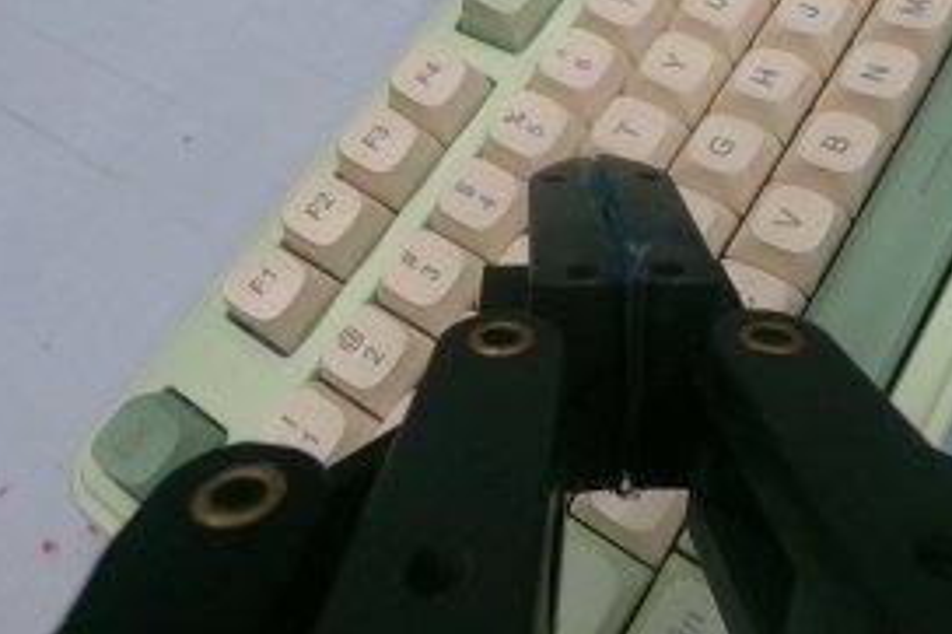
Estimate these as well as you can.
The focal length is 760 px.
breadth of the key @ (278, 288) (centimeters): 1.8
